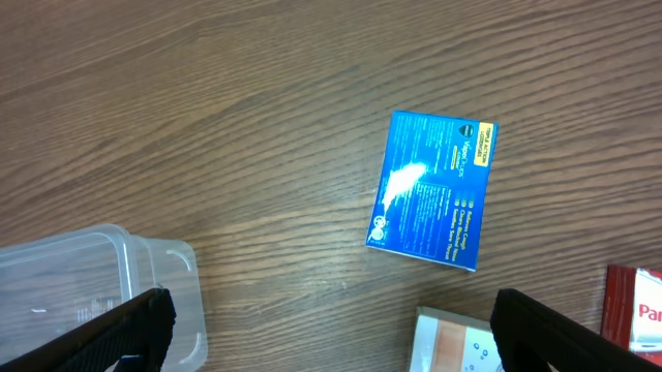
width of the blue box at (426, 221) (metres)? That'd be about 0.080 m.
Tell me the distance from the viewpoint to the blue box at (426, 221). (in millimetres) 257 mm, roughly.
